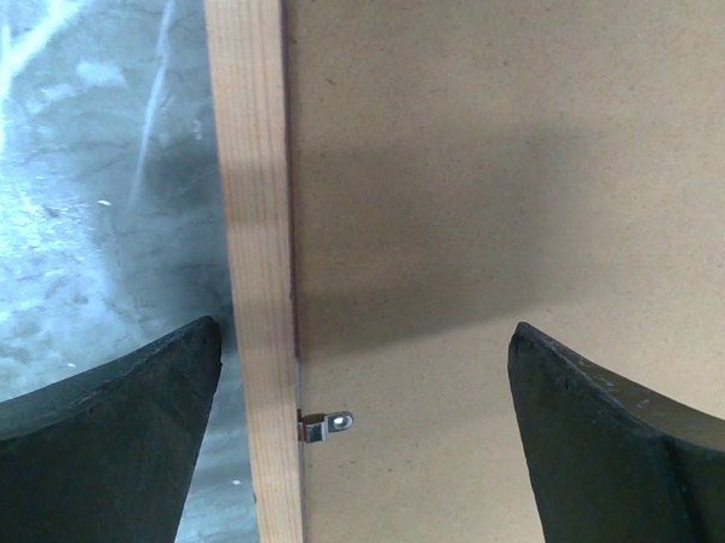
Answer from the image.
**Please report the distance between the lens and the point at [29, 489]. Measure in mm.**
72 mm

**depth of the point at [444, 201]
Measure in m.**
0.145 m

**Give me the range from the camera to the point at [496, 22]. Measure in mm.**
126 mm

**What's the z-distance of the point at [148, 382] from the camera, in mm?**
106 mm

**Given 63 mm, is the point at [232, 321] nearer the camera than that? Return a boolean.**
false

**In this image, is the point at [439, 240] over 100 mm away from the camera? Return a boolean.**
true

